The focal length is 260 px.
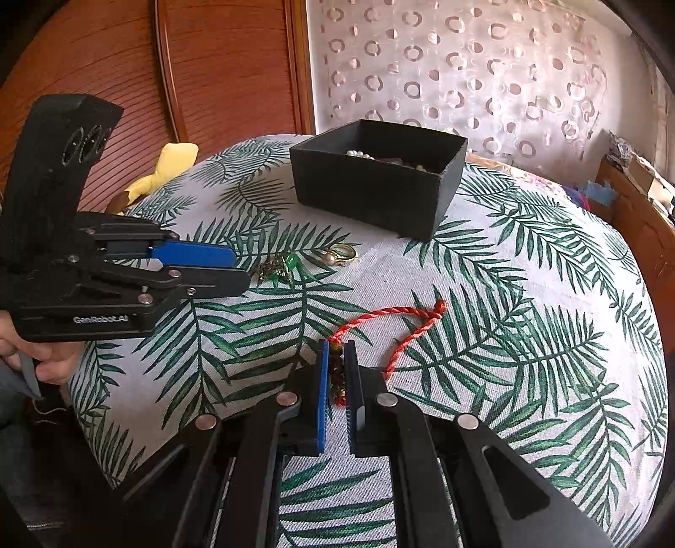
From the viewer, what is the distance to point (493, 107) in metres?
1.29

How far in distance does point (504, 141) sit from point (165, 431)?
221.3cm

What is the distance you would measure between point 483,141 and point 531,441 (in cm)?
210.8

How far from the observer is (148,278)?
0.10 m

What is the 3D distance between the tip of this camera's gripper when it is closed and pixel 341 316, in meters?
0.03

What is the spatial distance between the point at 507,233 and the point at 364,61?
7.080ft

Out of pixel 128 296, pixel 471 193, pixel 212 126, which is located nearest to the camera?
pixel 128 296

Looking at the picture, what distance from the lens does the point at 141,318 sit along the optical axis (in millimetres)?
84

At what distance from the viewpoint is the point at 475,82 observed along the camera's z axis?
1.23m

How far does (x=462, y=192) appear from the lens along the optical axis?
238mm

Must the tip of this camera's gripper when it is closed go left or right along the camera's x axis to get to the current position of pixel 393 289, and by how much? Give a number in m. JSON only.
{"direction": "right", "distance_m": 0.034}

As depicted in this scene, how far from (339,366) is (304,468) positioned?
52 mm

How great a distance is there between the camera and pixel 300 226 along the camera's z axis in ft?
0.69

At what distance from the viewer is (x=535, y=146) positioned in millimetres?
1294

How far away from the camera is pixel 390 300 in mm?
152

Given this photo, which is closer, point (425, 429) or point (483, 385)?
point (425, 429)

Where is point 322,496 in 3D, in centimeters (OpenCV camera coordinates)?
(-0.6, 8.9, 8.2)

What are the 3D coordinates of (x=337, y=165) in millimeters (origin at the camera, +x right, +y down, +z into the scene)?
(1, -89, 179)

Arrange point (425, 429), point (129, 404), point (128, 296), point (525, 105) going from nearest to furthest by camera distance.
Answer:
1. point (425, 429)
2. point (128, 296)
3. point (129, 404)
4. point (525, 105)

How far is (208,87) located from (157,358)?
1034 mm

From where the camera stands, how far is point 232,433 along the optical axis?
0.07m

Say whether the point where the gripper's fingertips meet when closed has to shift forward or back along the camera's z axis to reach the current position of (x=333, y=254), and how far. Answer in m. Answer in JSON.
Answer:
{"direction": "forward", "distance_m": 0.052}

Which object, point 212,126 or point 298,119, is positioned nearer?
point 212,126

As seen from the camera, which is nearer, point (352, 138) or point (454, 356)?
point (454, 356)

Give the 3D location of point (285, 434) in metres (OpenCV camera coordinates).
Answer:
(-0.015, 0.045, 0.068)

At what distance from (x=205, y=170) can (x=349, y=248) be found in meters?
0.31

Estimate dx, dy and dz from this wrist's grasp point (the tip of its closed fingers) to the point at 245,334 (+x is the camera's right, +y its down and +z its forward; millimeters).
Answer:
(-53, -8, 12)
